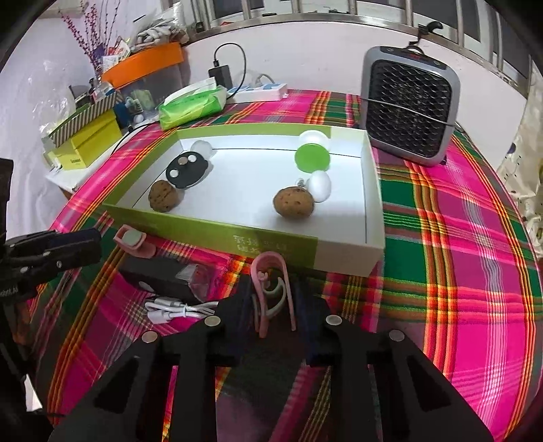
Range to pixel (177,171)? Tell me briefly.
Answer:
Depth: 202 millimetres.
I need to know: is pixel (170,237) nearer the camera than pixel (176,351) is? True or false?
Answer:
False
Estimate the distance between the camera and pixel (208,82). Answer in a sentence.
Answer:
Its depth is about 328 millimetres.
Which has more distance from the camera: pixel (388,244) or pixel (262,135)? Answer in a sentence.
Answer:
I think pixel (262,135).
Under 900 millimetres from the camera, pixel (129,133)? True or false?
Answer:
True
